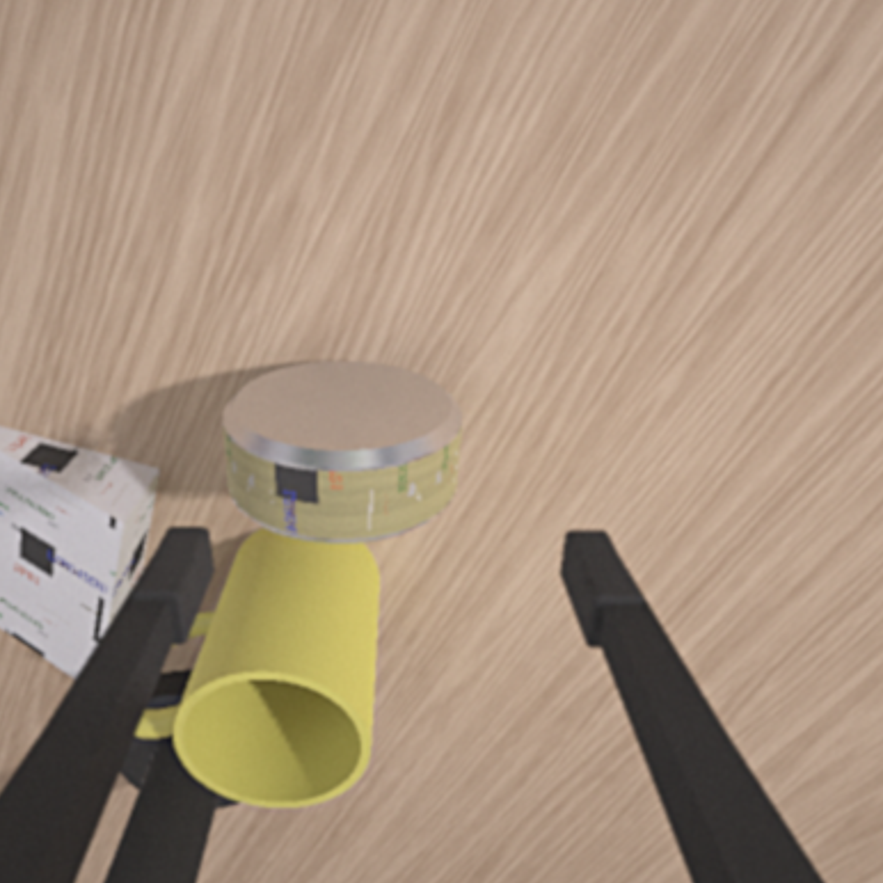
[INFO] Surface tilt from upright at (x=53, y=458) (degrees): 0 degrees
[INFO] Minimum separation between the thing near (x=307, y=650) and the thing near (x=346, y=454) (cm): 4.5 centimetres
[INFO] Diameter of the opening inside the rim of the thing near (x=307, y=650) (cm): 6.5 centimetres
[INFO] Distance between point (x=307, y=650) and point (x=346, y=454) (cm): 8.3 centimetres
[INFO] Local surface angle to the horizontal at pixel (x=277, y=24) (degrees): 0 degrees
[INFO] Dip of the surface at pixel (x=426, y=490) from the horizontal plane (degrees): 45 degrees
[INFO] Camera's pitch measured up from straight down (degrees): 28 degrees
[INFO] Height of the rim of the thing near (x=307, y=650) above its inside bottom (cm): 8.8 centimetres
